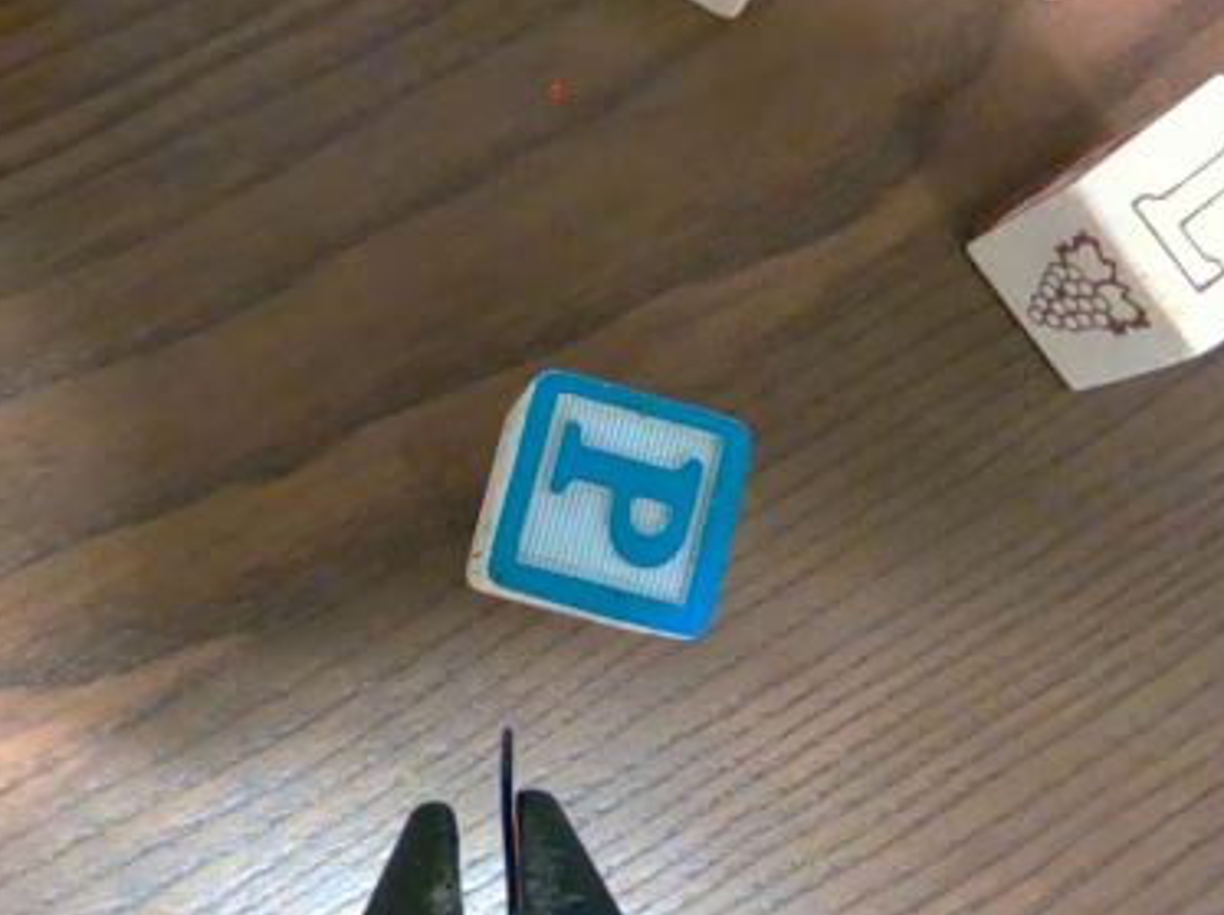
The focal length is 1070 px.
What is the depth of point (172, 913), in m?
0.158
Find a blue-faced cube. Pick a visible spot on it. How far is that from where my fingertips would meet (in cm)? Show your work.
Where the fingertips would meet: pixel (461, 897), depth: about 9.5 cm
Blue-faced cube: pixel (621, 464), depth: about 13.7 cm
Ahead = object depth - fingertip depth = 13.7 - 9.5 = 4.2 cm
Right of the fingertips: about 2.1 cm
Down from the fingertips: about -4.0 cm
Straight-line distance = sqrt(ahead^2 + right^2 + down^2) = sqrt(4.2^2 + 2.1^2 + (-4.0)^2) = 6.2 cm
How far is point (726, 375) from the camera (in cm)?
17.2
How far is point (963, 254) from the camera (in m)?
0.177
